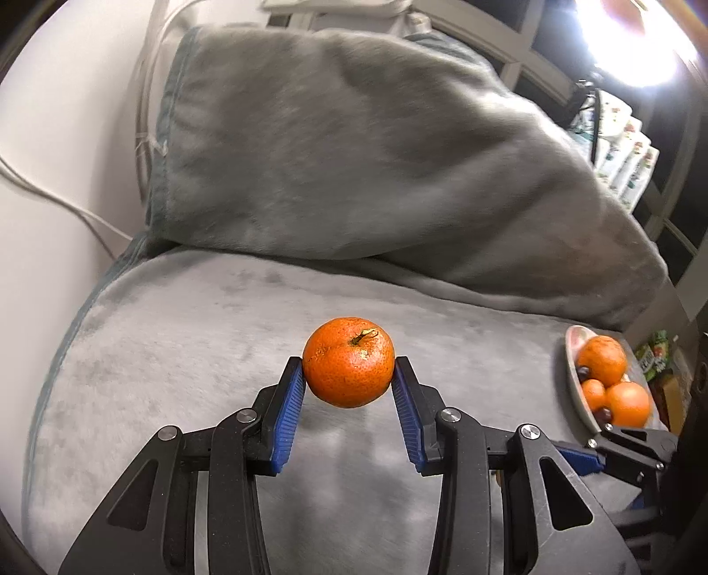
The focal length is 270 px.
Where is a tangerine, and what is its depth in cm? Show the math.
Pixel: (348, 356)
Edge pixels: (302, 362), (394, 362)
Apparent size = 394 - 302 = 92 px
Actual size ≈ 3.8 cm
Depth = focal length · actual size / apparent size = 270 · 3.8 / 92 = 11.2 cm
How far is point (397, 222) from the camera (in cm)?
20.0
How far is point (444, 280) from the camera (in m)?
0.28
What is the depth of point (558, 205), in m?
0.20
